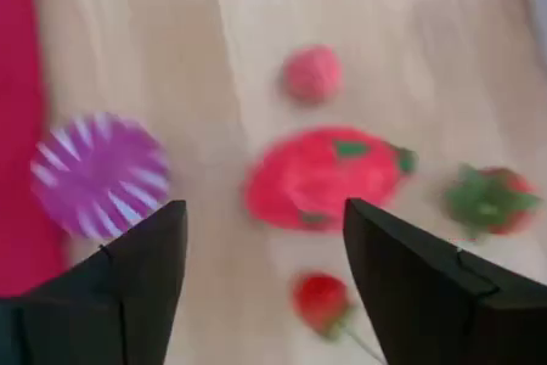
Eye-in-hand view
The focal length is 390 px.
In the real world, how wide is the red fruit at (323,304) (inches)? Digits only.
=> 1.0
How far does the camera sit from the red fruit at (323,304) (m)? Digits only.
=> 0.178
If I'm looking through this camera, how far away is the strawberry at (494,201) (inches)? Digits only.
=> 7.2
